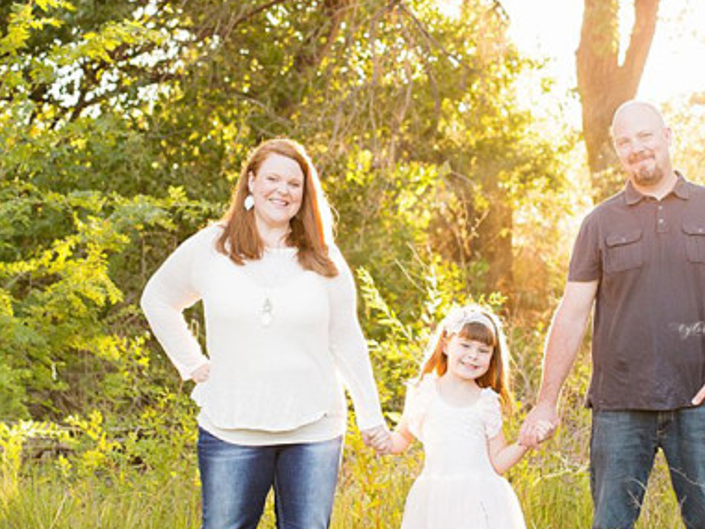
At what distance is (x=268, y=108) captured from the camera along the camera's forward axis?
11.6 meters

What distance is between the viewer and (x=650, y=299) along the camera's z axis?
4.69 metres

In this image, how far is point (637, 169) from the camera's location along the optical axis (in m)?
4.71

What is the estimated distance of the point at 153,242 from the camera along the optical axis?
38.8 ft

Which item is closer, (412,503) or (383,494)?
(412,503)

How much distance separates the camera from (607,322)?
15.7ft

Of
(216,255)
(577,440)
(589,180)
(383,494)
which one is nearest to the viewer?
(216,255)

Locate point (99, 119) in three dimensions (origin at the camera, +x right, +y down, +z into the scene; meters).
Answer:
(-1.89, -1.09, 10.29)

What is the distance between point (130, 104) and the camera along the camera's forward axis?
11526 mm

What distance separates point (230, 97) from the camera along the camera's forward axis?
1199cm

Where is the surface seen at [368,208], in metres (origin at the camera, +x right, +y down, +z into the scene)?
(0.13, -0.46, 11.15)

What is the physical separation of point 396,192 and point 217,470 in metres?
7.13

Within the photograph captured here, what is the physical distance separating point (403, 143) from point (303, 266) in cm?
722

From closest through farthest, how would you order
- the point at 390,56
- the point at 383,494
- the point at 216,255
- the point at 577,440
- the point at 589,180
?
the point at 216,255
the point at 383,494
the point at 577,440
the point at 390,56
the point at 589,180

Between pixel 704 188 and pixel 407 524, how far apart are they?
1.58 meters

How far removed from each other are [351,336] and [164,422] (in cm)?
276

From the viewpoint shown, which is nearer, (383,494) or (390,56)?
(383,494)

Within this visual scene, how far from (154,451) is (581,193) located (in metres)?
11.1

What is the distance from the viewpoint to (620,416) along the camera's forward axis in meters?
4.77

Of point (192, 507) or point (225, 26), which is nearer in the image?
point (192, 507)

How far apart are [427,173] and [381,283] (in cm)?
109

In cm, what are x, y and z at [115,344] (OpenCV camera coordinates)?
(-128, 43, 747)

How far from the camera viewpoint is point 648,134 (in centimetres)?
466
